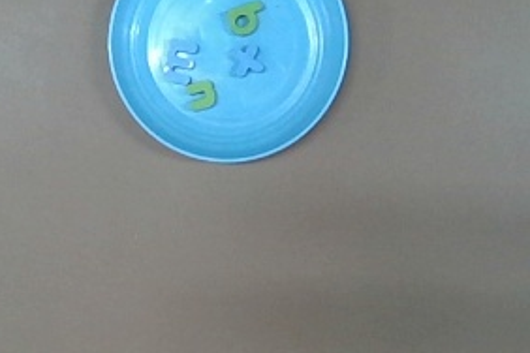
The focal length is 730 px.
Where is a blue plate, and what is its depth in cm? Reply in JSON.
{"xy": [228, 32], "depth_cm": 62.2}
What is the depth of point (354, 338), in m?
0.65
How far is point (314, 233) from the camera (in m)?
0.64
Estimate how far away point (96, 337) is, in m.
0.65
